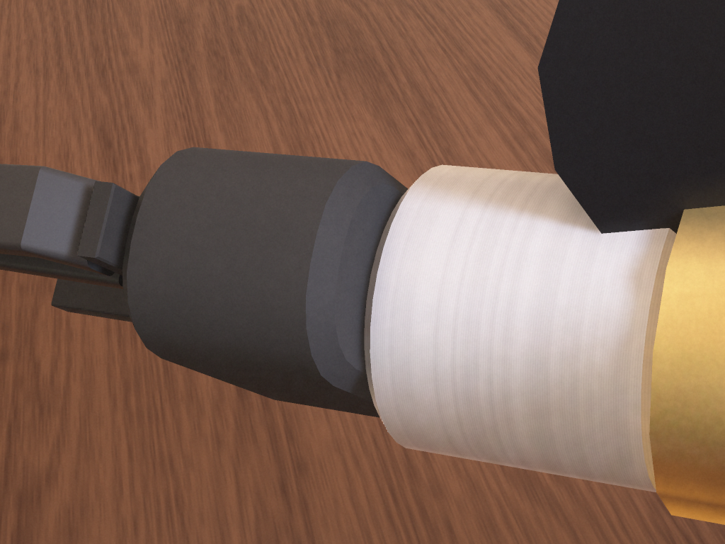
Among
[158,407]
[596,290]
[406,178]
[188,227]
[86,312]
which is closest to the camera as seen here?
[596,290]

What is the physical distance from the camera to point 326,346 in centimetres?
31.7

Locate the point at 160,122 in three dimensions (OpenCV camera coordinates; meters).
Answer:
(-0.141, -0.104, 1.005)

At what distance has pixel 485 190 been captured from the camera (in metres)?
0.329

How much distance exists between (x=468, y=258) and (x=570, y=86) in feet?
0.150

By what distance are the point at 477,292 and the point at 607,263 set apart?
2.9cm

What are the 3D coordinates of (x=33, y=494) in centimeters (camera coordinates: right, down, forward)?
(-14.4, 9.8, 63.3)

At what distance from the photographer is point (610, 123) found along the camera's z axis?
29.7 centimetres

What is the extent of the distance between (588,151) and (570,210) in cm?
2.0

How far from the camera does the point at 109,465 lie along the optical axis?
2.138 feet

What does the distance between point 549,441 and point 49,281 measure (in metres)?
0.534

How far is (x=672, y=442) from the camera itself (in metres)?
0.295

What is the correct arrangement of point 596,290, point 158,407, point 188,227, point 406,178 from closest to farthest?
point 596,290, point 188,227, point 158,407, point 406,178

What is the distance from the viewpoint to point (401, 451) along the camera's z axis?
2.168 feet

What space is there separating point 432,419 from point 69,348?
44.5 cm

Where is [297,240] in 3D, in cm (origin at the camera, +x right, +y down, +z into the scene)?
(-1.4, -0.7, 31.5)

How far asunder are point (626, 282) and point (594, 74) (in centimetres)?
4.4

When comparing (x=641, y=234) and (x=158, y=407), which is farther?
(x=158, y=407)

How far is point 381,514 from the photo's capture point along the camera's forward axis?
24.42 inches

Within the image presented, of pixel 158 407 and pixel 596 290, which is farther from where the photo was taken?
pixel 158 407

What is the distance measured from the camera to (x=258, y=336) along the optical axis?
32.1cm

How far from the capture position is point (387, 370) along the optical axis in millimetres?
325
